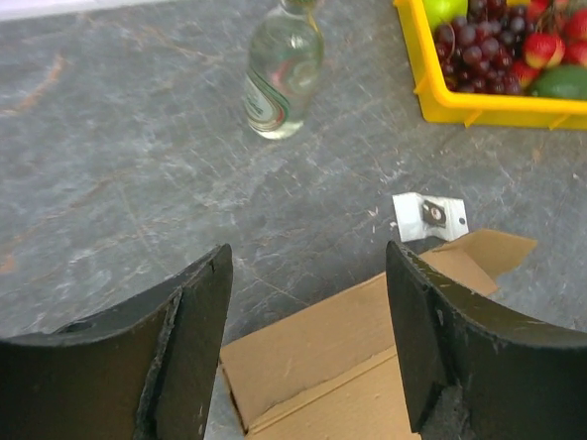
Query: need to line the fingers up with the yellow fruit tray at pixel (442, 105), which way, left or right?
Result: From what I can see, right.
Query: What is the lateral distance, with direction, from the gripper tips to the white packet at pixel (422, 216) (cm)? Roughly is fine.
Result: For the white packet at pixel (422, 216): 12 centimetres to the right.
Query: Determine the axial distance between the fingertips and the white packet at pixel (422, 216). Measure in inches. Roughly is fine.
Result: The white packet at pixel (422, 216): 7 inches.
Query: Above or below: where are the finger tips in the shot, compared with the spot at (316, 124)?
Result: The finger tips appear below the spot at (316, 124) in the shot.
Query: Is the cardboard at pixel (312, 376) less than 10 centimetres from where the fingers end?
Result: No
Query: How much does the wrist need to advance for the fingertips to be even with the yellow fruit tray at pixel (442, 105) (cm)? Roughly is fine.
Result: About 26 centimetres.
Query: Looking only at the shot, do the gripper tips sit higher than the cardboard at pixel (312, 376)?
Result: Yes.
